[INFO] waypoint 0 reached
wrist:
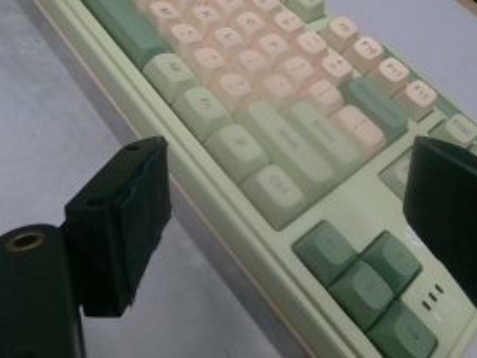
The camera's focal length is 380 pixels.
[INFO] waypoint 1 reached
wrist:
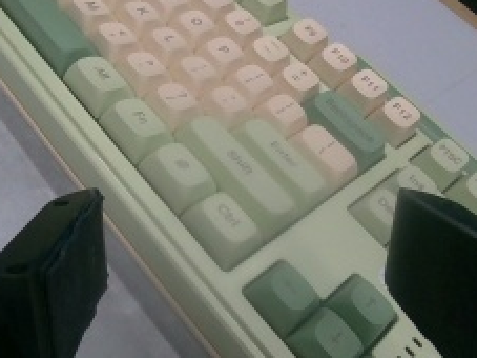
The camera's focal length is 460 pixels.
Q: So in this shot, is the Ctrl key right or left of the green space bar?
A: right
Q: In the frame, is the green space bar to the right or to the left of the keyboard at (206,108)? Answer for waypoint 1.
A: left
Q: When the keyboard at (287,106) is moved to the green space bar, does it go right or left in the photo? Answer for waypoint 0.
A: left
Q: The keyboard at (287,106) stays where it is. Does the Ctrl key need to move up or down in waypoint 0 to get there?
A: up
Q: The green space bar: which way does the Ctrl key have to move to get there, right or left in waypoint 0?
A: left
